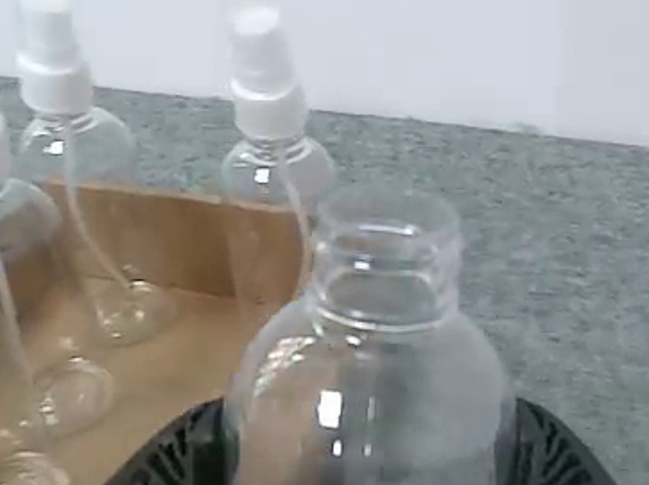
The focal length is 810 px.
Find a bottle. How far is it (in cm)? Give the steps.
Location: (370, 414)
Opposite edges: (228, 437), (513, 440)
Apparent size = √((513 - 228)² + (440 - 437)²) = 285 px
Real size ≈ 4.2 cm
Depth = focal length × real size / apparent size = 810 × 4.2 / 285 = 11.9 cm
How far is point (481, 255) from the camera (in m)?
0.380
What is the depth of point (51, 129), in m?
0.282
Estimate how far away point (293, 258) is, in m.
0.317
